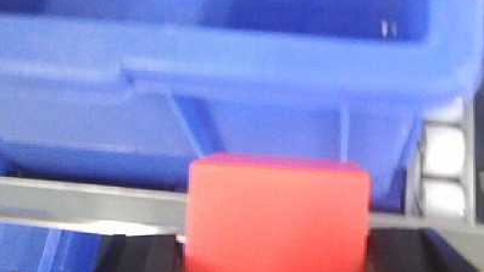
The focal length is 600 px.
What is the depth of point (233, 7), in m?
0.42
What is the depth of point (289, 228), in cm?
10.9
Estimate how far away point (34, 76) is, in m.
0.21
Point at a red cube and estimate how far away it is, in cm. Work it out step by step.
Position in the image: (276, 253)
Edges: (184, 249), (366, 261)
Span in the image = sqrt((366 - 184)^2 + (261 - 249)^2) = 182 px
Physical span ≈ 3.3 cm
Depth = focal length * physical span / span in the image = 600 * 3.3 / 182 = 10.9 cm
